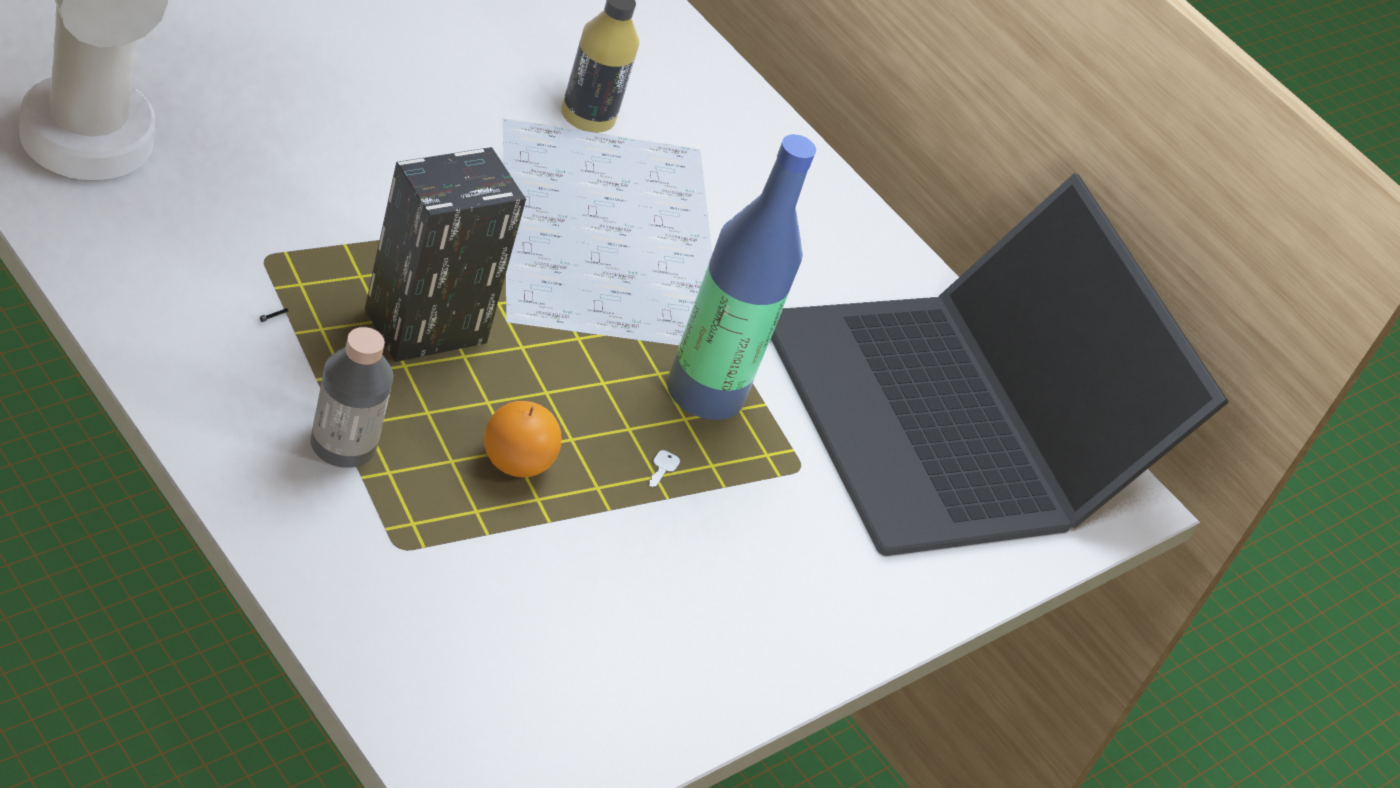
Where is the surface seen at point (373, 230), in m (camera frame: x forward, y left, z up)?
(2.067, 0.310, 0.155)

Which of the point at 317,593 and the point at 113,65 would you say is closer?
the point at 317,593

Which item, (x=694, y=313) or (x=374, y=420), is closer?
(x=374, y=420)

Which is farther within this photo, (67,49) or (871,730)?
(871,730)

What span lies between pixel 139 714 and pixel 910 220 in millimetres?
1048

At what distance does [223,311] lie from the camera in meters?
1.94

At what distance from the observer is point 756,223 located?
6.126 feet

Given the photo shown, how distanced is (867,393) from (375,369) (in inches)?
20.06

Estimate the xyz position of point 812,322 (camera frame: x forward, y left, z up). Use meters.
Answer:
(2.122, -0.110, 0.070)

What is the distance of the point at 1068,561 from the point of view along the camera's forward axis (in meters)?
2.00

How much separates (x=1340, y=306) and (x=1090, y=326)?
228 millimetres

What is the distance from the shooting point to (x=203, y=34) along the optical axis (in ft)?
7.22

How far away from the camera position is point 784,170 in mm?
1831

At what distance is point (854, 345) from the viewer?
211.4 cm

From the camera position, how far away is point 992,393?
2119 millimetres

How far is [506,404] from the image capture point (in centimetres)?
188.4

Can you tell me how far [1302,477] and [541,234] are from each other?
1645 mm
